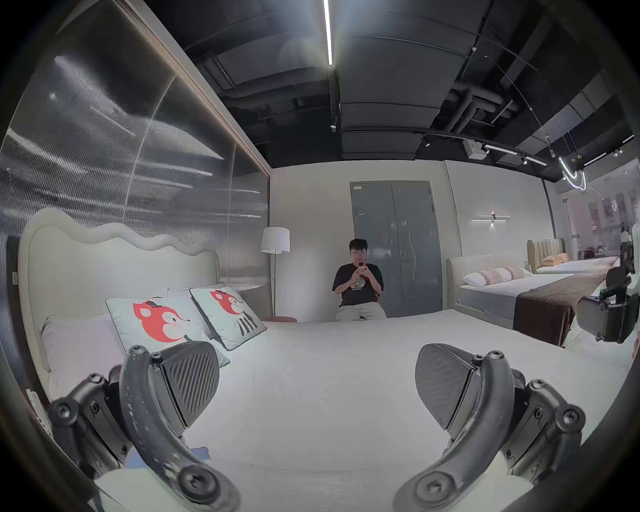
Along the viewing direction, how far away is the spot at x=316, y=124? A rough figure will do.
3.27 metres
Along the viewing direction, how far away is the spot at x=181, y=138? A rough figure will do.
1.12 metres
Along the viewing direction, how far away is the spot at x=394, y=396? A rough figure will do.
0.46 metres
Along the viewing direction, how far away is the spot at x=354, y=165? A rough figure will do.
3.13 metres
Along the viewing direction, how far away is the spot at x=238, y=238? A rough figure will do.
2.14 metres
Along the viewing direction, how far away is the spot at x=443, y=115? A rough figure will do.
2.60 metres
